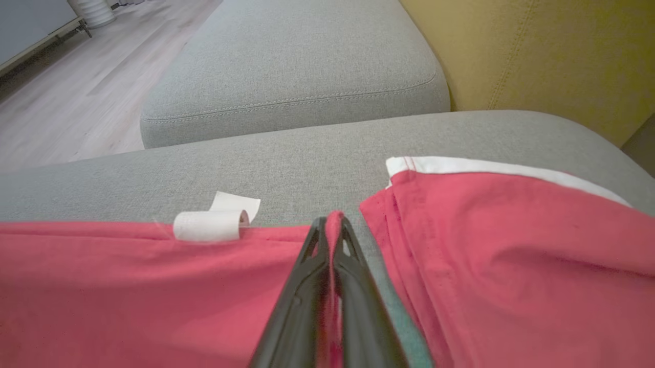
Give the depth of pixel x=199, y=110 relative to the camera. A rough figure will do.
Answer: 40cm
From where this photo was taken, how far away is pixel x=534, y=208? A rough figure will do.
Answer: 13cm
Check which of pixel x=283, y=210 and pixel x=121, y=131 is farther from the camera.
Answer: pixel x=121, y=131
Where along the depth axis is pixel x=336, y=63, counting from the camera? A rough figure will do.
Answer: 40cm
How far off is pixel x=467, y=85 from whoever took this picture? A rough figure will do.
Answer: 39cm
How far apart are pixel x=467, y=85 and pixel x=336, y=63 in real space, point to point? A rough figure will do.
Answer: 21cm
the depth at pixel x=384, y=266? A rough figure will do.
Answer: 16cm
